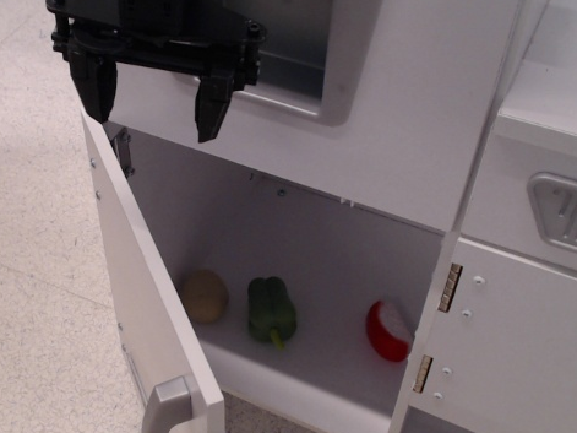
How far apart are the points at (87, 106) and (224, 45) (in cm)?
7.9
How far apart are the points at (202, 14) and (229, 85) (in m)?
0.034
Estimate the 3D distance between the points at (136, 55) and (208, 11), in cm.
4.0
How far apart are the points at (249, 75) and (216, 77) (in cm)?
1.7
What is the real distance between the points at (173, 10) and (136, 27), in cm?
2.1
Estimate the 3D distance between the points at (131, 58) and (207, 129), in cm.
5.1
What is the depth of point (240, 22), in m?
0.339
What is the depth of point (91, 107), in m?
0.380
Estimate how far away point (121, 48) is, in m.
0.354
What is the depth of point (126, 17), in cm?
33.0
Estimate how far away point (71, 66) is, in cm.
35.9
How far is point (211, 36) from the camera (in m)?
0.333
